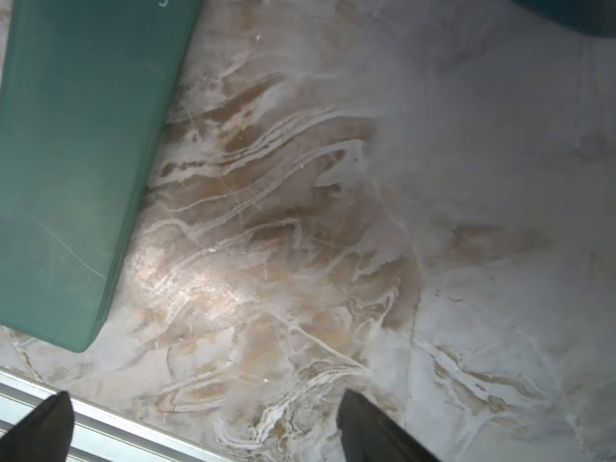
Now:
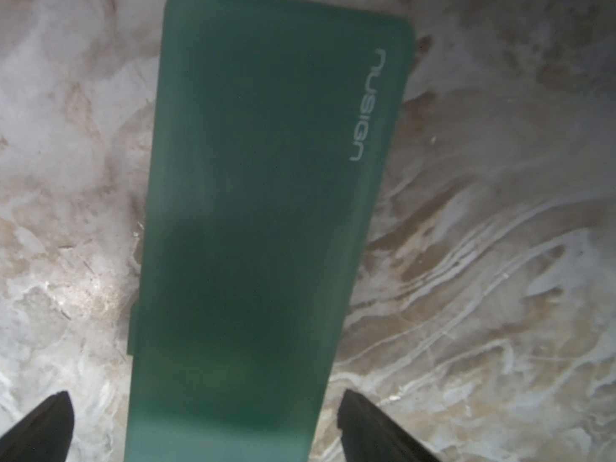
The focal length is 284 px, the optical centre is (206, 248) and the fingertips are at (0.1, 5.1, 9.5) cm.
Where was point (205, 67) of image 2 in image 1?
out of view
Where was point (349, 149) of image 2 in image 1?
[162, 0]
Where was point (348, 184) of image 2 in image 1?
[158, 27]
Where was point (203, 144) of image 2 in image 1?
out of view
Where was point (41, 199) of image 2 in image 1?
out of view
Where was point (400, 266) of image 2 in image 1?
[225, 138]
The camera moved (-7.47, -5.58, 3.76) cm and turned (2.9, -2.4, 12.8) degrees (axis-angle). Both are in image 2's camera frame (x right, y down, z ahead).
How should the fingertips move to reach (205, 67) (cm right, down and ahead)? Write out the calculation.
In image 1: out of view, so can't triangulate
Depth ~ 7.9 cm
Right of the camera ~ 0.0 cm
Down from the camera ~ -4.7 cm
From the fingertips = (right, down, depth) - fingertips = (0.0, -4.7, 7.9) - (0.1, 5.1, 9.5) = (-0.1, -9.8, -1.6) cm
Between the fingers? no
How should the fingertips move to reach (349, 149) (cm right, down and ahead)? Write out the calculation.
In image 1: (162, 0)
Lens distortion: small
Corrected for the turn = (162, 0) rotated by (-2.9, 2.4, -12.8) degrees = (126, 40)
Disparity in x = 126 - 349 = -223 px
Pixels from centre = 126 - 206 = -80 px
Depth = (focal length * move right - pixels from centre * move ahead) / disparity = (284 * (-7.47) - (-80) * 3.76) / (-223) = (-2121.48 - (-300.8)) / (-223) = -1820.68 / (-223) = 8.2 cm
Right of the camera ~ 4.1 cm
Down from the camera ~ -2.6 cm
From the fingertips = (right, down, depth) - fingertips = (4.1, -2.6, 8.2) - (0.1, 5.1, 9.5) = (4.0, -7.7, -1.3) cm
Between the fingers? no
